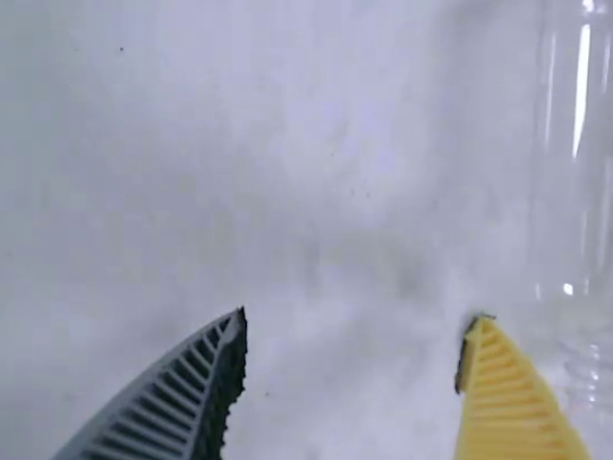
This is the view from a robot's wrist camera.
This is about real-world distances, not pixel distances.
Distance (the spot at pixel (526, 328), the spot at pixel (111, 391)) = 4.8 inches.
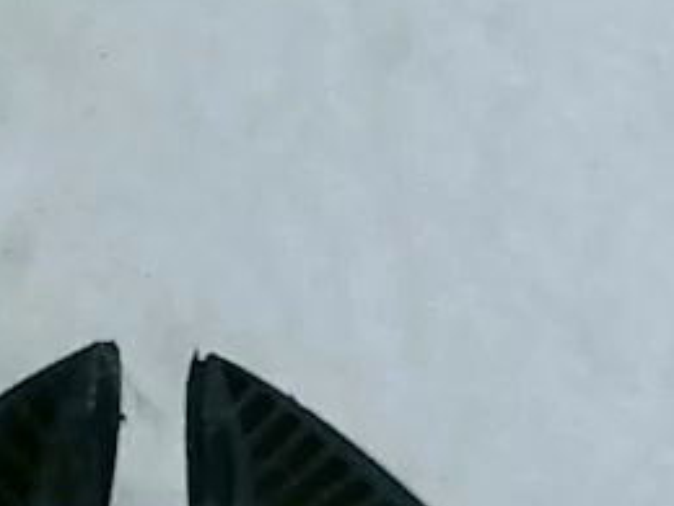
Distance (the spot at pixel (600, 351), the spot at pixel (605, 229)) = 0.9 inches.
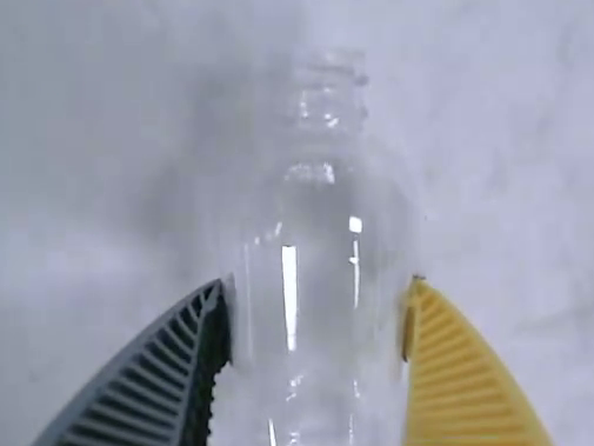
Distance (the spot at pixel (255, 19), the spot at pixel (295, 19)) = 0.4 inches.
